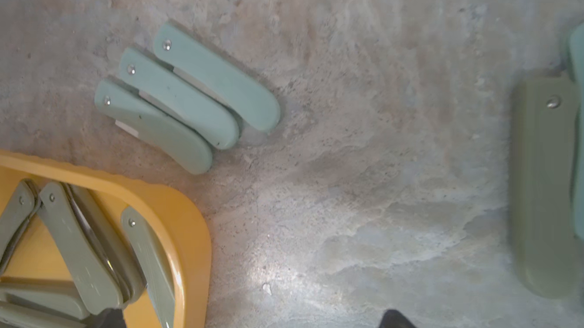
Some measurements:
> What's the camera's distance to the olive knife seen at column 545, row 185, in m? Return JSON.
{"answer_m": 0.140}
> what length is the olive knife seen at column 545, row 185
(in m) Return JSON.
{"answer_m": 0.100}
